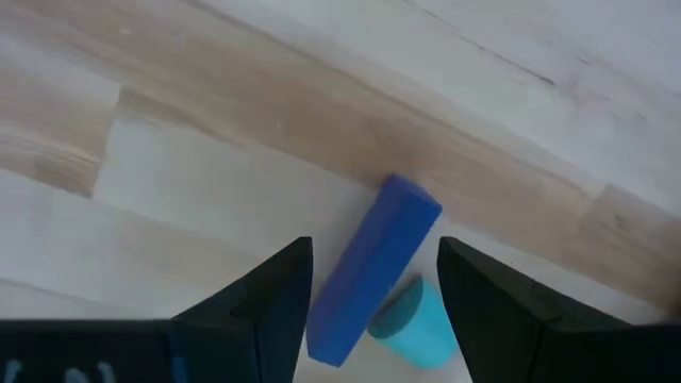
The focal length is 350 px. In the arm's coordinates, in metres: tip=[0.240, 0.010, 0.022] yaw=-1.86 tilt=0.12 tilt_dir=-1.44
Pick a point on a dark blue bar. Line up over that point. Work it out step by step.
Dark blue bar: pixel (371, 265)
Spot straight below the gripper: (361, 213)
Offset right in the picture ≈ 0.001 m
Offset up in the picture ≈ -0.013 m
Picture right, in the arm's axes = (cos(yaw), sin(yaw)) = (cos(-1.86), sin(-1.86)) = (-0.285, -0.958)
Picture up, in the arm's axes = (-sin(yaw), cos(yaw)) = (0.958, -0.285)
Move = offset right × picture right + offset up × picture up = 0.001 × (-0.285, -0.958) + (-0.013) × (0.958, -0.285) = (-0.013, 0.003) m
Goal = tip + move = (0.240, 0.010) + (-0.013, 0.003) = (0.227, 0.013) m
Length of the move = √((-0.013)² + 0.003²) = 0.013 m
Lined up to begin with (within 0.02 m)? 0.013 < 0.02, so yes
